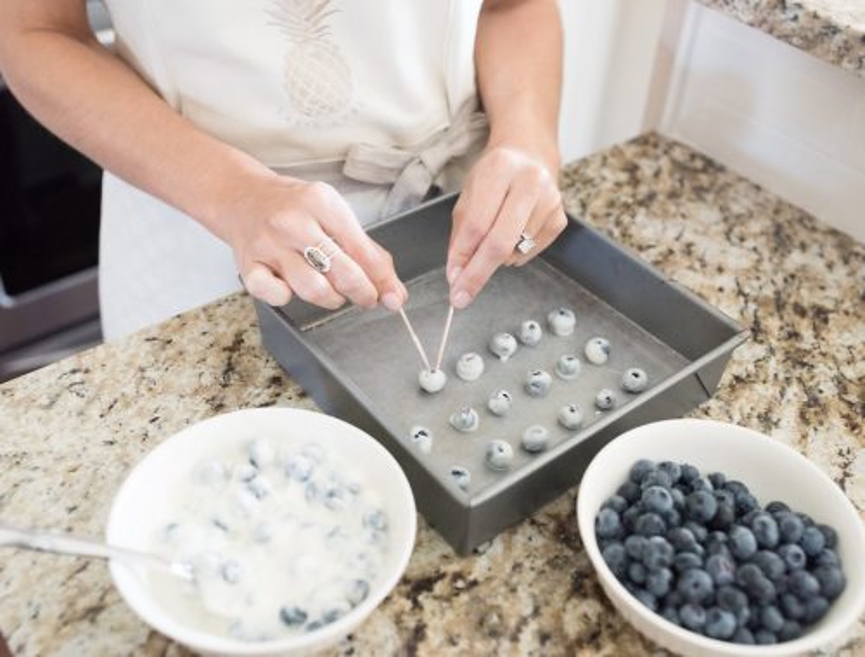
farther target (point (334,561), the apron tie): the apron tie
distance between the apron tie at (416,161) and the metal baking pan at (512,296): 124 mm
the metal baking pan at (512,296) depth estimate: 952 mm
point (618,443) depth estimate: 786 mm
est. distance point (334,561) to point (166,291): 389 mm
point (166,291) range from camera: 1063 mm
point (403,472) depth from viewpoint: 781 mm
